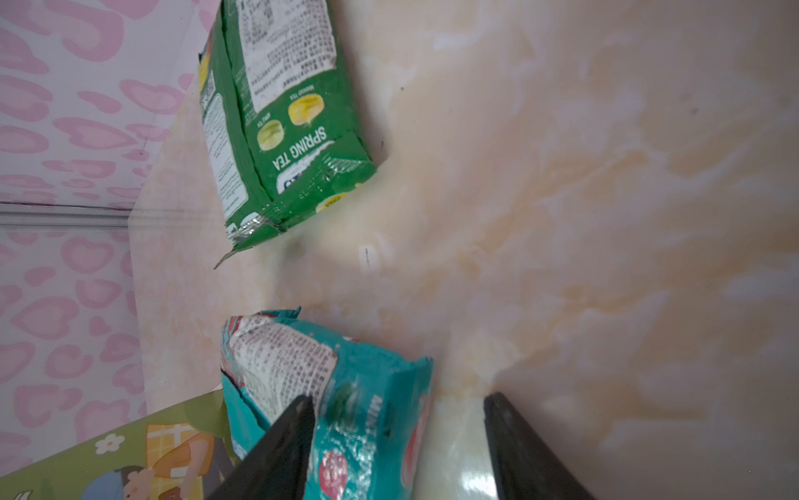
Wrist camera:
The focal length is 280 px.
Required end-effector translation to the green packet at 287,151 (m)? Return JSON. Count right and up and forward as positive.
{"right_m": -0.050, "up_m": 0.067, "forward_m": 0.076}
